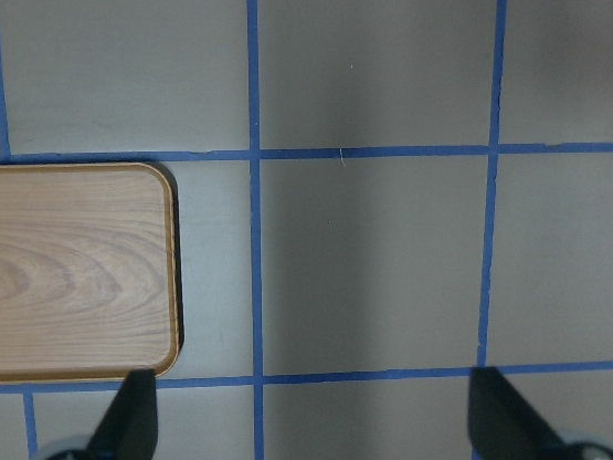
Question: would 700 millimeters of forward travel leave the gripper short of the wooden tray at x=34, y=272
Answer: no

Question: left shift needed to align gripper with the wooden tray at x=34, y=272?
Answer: yes

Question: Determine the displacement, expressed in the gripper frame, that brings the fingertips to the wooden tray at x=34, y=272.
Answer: left: 250 millimeters, down: 57 millimeters and forward: 352 millimeters

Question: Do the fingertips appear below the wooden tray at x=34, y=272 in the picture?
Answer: yes

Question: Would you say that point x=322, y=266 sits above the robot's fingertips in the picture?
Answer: yes

